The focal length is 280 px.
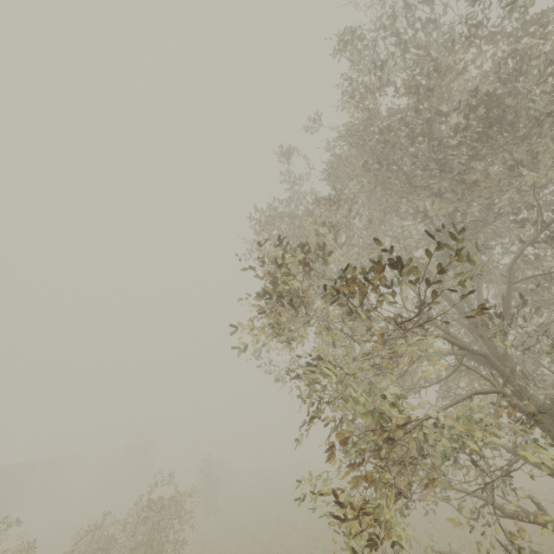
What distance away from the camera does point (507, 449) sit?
6.32 m

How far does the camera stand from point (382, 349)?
334cm

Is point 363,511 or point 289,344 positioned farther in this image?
point 289,344

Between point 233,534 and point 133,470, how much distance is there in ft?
72.8

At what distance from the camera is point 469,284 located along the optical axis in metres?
2.66

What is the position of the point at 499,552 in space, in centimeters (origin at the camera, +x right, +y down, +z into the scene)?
(923, 1141, 1147)

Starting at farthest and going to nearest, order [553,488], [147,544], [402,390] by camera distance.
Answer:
1. [553,488]
2. [147,544]
3. [402,390]

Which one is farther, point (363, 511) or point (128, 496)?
point (128, 496)

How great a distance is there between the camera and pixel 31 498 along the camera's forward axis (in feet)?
105

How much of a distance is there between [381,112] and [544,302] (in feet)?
25.1

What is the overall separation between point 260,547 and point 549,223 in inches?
766

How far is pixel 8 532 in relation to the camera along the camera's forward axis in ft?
79.7

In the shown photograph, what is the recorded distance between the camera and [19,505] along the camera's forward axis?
2648cm

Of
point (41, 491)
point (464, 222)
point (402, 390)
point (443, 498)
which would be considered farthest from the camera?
point (41, 491)

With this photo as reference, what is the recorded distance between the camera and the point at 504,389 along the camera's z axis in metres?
4.91

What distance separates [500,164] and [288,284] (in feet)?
16.4

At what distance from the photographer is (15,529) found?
25.3 m

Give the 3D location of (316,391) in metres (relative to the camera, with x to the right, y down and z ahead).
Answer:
(0.59, 1.73, 4.18)

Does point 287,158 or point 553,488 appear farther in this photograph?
point 553,488
